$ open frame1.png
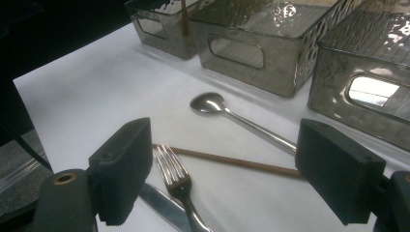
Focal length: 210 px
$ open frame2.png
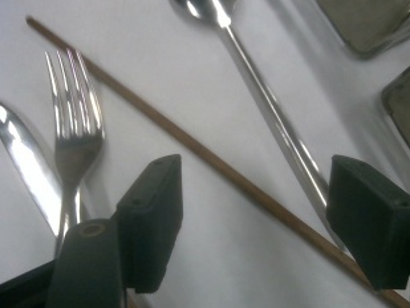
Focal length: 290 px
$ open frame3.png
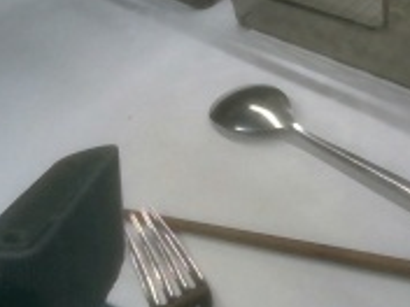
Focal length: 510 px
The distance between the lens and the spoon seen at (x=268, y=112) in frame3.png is 26.4cm.
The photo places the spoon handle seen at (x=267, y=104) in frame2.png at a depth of 15.2cm.
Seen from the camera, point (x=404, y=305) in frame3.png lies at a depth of 17.9cm.
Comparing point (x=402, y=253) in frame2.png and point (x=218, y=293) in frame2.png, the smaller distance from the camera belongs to point (x=402, y=253) in frame2.png.
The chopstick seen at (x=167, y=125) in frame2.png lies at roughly 15.0cm from the camera.
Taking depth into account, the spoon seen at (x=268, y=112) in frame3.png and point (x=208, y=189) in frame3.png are 5.5cm apart.
